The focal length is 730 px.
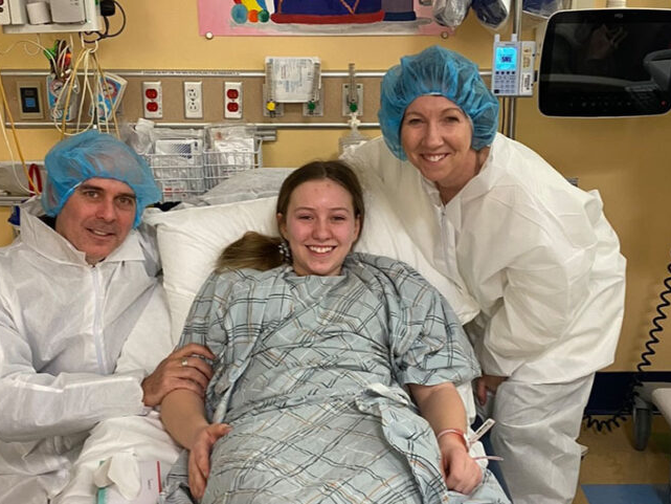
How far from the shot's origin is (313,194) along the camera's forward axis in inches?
73.4

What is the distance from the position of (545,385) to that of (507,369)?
11 centimetres

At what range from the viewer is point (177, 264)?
1.99 meters

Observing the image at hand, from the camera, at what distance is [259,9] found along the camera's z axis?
255 cm

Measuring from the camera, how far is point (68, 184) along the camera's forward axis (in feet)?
6.06

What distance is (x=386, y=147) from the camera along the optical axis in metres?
2.16

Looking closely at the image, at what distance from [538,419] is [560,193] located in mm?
645

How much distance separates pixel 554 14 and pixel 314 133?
911 millimetres

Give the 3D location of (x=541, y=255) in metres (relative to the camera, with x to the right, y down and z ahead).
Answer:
(0.52, 0.01, 1.84)

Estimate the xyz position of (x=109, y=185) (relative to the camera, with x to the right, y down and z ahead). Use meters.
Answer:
(-0.58, -0.17, 1.87)

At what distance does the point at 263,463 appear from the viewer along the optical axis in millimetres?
1474

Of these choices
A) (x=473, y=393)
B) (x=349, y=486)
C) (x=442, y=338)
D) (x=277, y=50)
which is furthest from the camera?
(x=277, y=50)

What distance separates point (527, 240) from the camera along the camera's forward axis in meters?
1.84

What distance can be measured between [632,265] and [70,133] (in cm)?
221

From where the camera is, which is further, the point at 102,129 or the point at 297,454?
the point at 102,129

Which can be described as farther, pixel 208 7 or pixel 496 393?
pixel 208 7

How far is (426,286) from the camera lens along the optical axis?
1898mm

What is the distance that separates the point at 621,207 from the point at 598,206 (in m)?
0.83

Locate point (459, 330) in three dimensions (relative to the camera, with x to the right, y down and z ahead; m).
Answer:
(0.32, 0.20, 1.88)

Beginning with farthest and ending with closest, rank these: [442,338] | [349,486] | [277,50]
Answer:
[277,50], [442,338], [349,486]

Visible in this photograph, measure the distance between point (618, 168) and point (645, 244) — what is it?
1.09ft

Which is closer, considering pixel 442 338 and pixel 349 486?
pixel 349 486

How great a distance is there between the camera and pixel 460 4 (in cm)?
235
